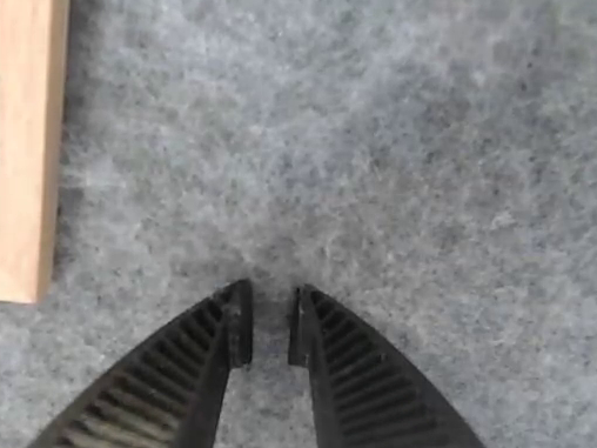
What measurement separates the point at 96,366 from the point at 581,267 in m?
0.112

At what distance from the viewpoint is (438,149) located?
11.3 centimetres

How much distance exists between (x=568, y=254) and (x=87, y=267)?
0.106 meters

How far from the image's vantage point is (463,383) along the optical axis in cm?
13.2

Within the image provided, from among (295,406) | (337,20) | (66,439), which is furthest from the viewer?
(295,406)

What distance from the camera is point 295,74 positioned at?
0.105 meters

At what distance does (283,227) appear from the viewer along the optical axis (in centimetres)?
11.5

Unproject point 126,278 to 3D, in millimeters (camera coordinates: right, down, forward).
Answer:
(-38, 12, 115)

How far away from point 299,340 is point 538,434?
7.1 centimetres

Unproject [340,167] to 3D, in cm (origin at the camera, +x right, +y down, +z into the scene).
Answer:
(0.9, -1.2, 11.2)

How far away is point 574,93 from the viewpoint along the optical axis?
112mm

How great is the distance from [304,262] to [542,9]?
6.9cm

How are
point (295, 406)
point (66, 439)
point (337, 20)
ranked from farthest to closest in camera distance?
point (295, 406)
point (337, 20)
point (66, 439)

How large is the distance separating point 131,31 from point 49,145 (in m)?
0.027

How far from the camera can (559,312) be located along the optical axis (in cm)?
12.8

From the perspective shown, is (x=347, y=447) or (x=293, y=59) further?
(x=293, y=59)

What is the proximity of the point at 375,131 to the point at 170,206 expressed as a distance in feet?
0.149

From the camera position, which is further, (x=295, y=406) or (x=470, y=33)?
(x=295, y=406)

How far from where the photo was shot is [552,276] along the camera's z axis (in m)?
0.125

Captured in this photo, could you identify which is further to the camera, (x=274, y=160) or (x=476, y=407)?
(x=476, y=407)

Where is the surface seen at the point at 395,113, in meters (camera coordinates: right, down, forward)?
(0.020, -0.023, 0.109)

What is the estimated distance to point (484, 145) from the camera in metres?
0.114

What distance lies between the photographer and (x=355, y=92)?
10.7cm
